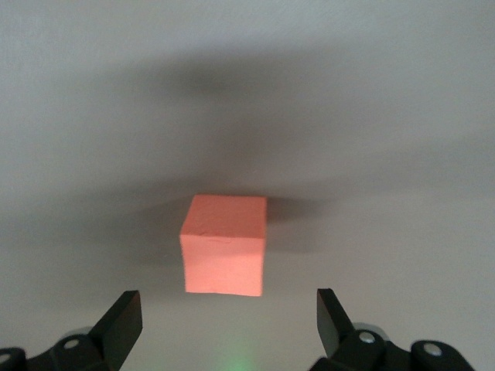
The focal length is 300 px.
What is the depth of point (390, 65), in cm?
20.1
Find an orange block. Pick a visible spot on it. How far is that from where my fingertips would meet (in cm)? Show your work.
Where the fingertips would meet: at (229, 295), depth ~ 16.4 cm
Orange block: at (224, 228), depth ~ 22.6 cm
Ahead = object depth - fingertip depth = 22.6 - 16.4 = 6.2 cm
Right of the fingertips ~ -0.8 cm
Down from the fingertips ~ -2.8 cm
Straight-line distance = sqrt(ahead**2 + right**2 + down**2) = sqrt(6.2**2 + (-0.8)**2 + (-2.8)**2) = 6.8 cm
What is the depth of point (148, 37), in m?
0.202
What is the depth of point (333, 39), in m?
0.196
